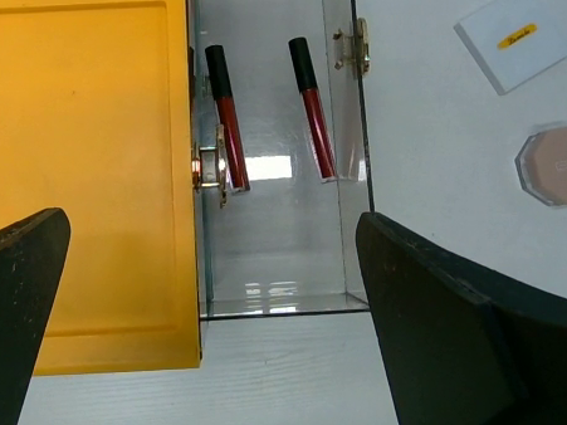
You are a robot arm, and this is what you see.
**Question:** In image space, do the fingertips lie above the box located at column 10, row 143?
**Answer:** no

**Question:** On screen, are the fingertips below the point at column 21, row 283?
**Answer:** no

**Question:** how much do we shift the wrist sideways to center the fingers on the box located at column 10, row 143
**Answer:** left: 8.5 centimetres

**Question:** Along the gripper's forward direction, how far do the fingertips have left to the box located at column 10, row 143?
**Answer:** about 5.2 centimetres

